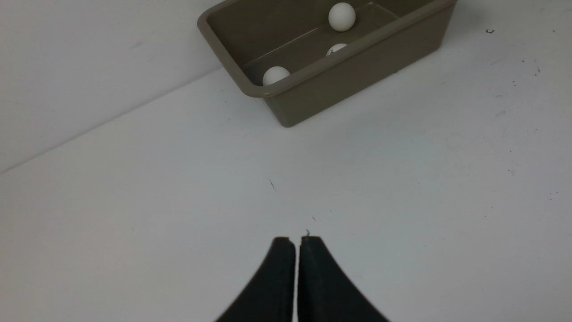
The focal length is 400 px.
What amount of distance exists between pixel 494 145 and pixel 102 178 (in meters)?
0.472

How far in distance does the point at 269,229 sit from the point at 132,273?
0.151m

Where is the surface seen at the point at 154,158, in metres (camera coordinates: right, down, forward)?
(-0.175, -0.010, 0.531)

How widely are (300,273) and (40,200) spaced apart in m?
0.534

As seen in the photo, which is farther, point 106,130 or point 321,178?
point 106,130

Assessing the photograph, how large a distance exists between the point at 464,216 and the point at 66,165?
508 mm

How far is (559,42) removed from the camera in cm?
49.9

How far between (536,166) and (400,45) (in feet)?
0.654

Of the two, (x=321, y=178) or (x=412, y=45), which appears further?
(x=412, y=45)

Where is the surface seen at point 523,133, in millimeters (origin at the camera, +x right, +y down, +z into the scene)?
(248, -34, 426)

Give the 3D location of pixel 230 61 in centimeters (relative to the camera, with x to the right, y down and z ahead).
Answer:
(-6.6, -12.1, 46.8)

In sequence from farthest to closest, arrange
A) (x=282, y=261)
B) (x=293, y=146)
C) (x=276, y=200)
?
(x=293, y=146) → (x=276, y=200) → (x=282, y=261)

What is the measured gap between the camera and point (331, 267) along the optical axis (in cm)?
9.6

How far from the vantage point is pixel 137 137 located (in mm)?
566

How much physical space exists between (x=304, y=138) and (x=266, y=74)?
0.346ft

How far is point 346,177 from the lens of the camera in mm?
441

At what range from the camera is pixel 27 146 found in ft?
1.898

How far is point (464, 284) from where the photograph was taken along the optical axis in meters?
0.343

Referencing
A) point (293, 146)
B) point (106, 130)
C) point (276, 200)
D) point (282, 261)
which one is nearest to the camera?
point (282, 261)

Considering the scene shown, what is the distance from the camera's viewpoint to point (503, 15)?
0.555 metres

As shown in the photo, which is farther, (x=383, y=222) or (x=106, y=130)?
(x=106, y=130)

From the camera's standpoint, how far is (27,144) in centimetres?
57.6

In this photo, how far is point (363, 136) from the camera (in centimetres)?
47.4
